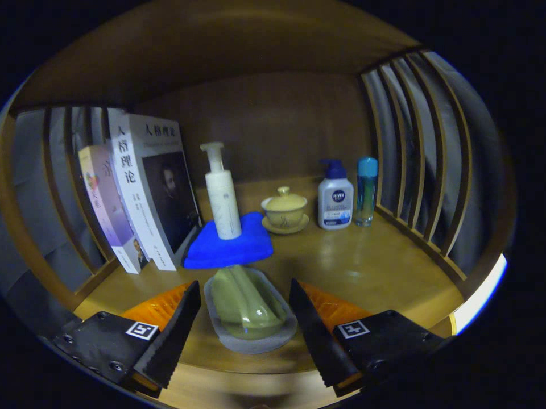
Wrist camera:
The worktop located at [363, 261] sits 0.229 m from the camera.
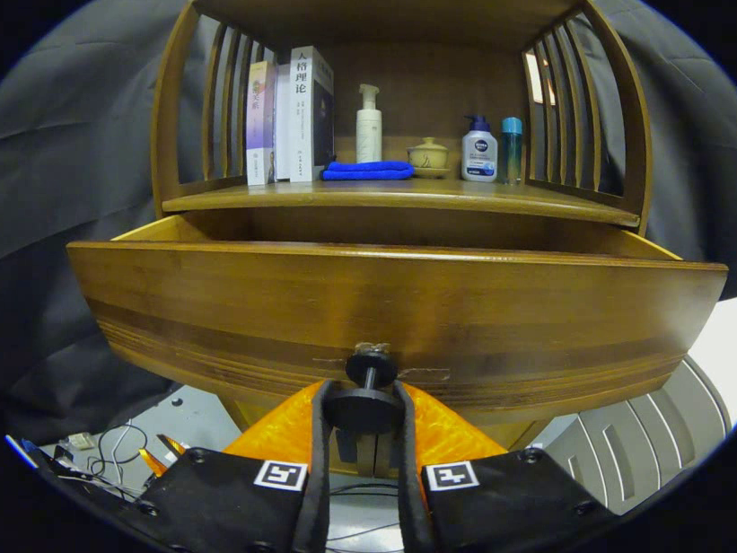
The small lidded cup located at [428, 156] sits 0.448 m from the camera.
